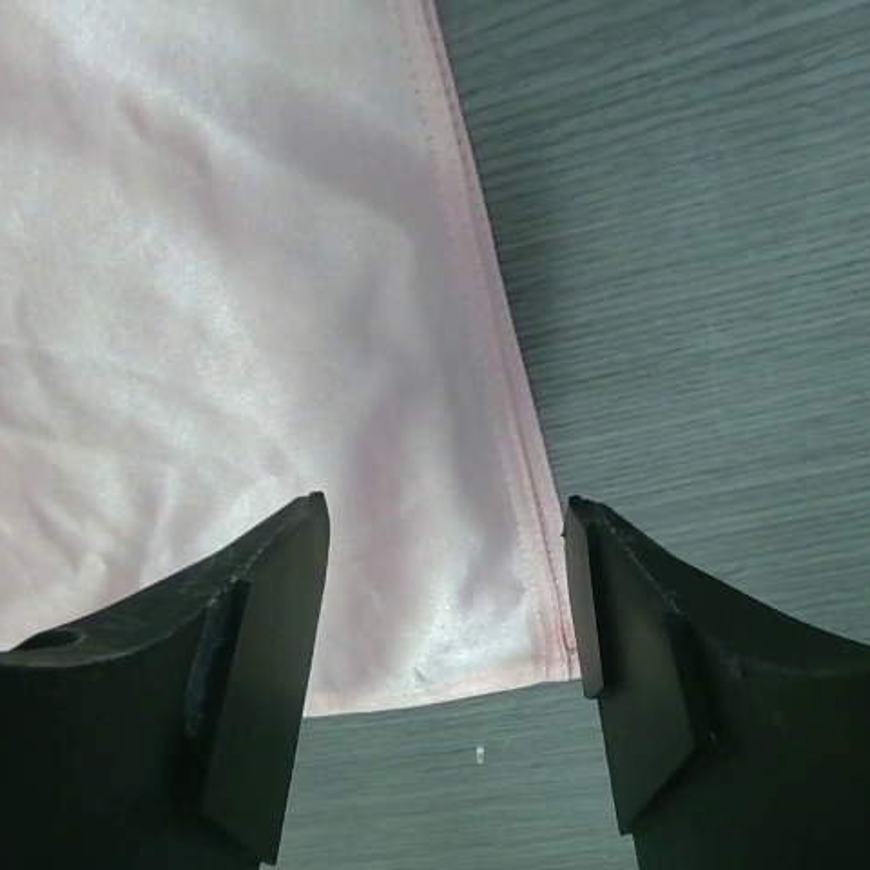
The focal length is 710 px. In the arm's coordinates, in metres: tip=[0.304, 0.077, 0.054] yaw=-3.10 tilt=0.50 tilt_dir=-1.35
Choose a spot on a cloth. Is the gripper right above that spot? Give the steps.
Cloth: pixel (191, 285)
Spot straight below the gripper: (467, 441)
Offset right in the image ≈ -0.069 m
Offset up in the image ≈ 0.041 m
Image right, in the arm's axes = (cos(yaw), sin(yaw)) = (cos(-3.10), sin(-3.10)) = (-0.999, -0.042)
Image up, in the arm's axes = (-sin(yaw), cos(yaw)) = (0.042, -0.999)
Move = offset right × image right + offset up × image up = -0.069 × (-0.999, -0.042) + 0.041 × (0.042, -0.999) = (0.071, -0.038) m
Target = tip + move = (0.304, 0.077) + (0.071, -0.038) = (0.375, 0.039) m
Distance to move = √(0.071² + (-0.038)²) = 0.081 m
Lined up (within 0.02 m)? 0.081 ≥ 0.02, so no
